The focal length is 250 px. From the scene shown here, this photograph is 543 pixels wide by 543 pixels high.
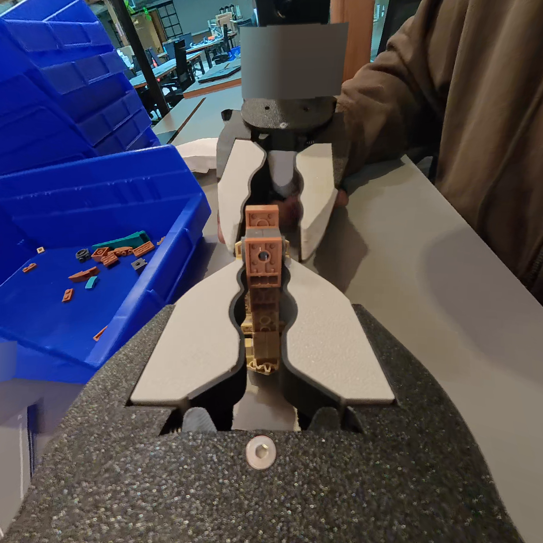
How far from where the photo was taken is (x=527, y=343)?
0.160 m

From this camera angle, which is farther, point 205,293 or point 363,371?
point 205,293

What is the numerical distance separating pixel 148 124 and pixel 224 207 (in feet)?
1.303

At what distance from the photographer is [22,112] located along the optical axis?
10.69 inches

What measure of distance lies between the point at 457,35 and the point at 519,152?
152mm

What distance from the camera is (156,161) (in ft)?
0.853

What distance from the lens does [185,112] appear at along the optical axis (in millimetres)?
1232

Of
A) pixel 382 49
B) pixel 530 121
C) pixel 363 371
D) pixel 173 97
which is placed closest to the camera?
pixel 363 371

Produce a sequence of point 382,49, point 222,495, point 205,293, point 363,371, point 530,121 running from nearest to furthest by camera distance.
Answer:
point 222,495 < point 363,371 < point 205,293 < point 530,121 < point 382,49

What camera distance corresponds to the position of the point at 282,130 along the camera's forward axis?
0.196 m

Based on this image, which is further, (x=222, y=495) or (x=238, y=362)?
(x=238, y=362)

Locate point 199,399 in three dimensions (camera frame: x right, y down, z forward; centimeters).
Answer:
(-1.9, 3.3, 6.3)

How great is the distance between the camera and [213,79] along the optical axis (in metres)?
1.621

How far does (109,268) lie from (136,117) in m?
0.278

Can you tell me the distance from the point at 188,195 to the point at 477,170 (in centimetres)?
27.8

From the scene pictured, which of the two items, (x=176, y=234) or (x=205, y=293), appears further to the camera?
(x=176, y=234)

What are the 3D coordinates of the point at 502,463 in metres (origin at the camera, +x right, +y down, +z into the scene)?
(0.112, 0.094, 0.123)

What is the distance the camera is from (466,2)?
24.5 centimetres

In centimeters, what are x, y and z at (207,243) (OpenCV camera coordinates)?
(-7.8, -3.2, 29.9)

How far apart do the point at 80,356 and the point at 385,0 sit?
330.5 cm

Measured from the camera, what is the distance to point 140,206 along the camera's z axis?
29.7 centimetres

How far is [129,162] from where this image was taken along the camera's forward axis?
0.265m

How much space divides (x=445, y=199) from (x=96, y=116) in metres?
0.428
